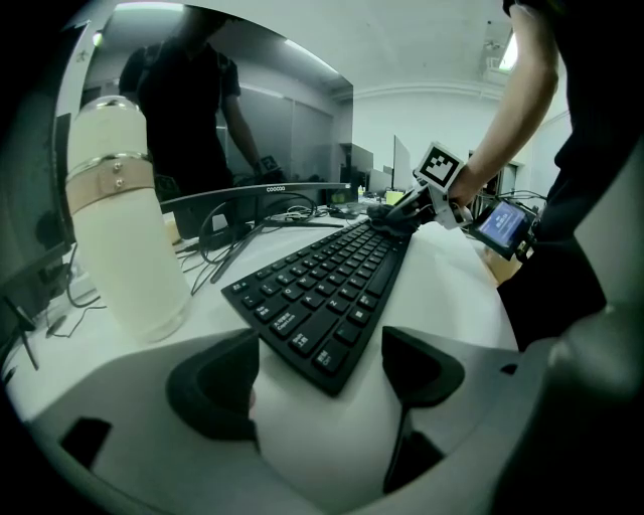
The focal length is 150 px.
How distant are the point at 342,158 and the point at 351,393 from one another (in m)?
0.534

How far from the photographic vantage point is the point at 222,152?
0.185m

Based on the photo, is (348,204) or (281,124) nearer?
(281,124)

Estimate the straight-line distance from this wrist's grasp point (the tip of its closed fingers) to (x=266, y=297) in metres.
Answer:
0.061

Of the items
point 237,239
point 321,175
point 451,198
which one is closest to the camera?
point 451,198

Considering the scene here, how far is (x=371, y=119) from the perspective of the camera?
2.457 metres

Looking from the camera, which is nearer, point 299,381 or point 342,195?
point 299,381

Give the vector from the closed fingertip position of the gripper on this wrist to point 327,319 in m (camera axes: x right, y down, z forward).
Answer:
(-0.004, -0.005, 0.000)

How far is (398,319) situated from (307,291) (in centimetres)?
9.5

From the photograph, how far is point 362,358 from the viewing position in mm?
102

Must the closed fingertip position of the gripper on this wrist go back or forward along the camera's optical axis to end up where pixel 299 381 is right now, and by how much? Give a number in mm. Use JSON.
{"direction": "back", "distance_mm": 23}

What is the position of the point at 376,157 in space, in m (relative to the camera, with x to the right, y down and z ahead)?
(1.118, -2.055, 2.728)

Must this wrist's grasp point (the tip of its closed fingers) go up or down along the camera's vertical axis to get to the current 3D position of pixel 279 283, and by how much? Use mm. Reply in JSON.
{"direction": "up", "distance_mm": 27}

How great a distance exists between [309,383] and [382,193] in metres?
1.416

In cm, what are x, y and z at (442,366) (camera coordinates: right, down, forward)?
(4.2, 3.9, 3.8)

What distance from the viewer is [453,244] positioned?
1.064ft

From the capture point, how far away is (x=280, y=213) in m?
0.527

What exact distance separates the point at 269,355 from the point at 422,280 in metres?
0.211

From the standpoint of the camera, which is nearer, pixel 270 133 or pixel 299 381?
pixel 299 381

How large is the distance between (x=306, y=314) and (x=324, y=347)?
2.9 centimetres

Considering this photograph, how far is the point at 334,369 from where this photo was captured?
0.255ft

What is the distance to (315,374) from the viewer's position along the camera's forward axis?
0.076 metres

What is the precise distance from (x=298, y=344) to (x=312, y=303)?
1.48 inches

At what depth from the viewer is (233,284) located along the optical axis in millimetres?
131

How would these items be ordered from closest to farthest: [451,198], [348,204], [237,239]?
1. [451,198]
2. [237,239]
3. [348,204]

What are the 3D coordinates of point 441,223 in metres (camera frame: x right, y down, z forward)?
(0.240, -0.066, 0.259)

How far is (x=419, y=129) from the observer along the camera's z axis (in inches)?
82.40
